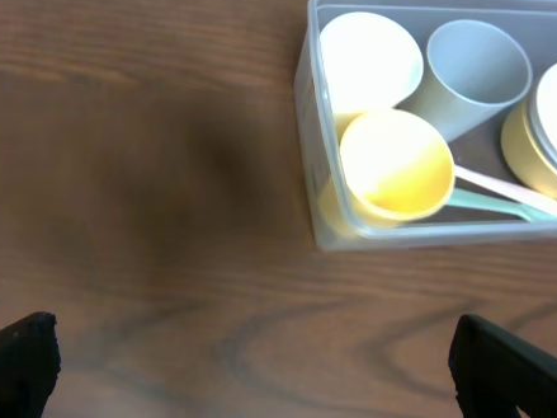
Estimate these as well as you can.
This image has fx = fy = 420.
the yellow bowl @ 534,170 forward separation from the fingertips along the tool axis (metres)	0.24
the yellow bowl @ 534,170 horizontal side vs hand	right
